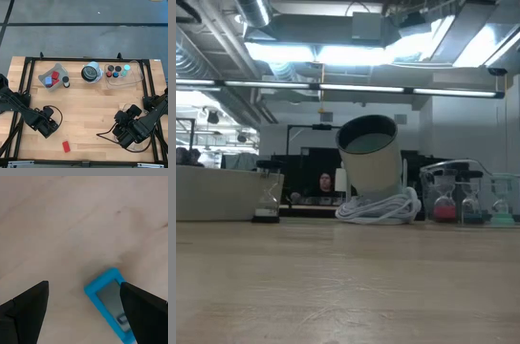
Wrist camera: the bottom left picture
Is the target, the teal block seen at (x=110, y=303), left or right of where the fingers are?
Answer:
right
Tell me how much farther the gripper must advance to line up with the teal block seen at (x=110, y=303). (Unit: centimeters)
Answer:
1.5
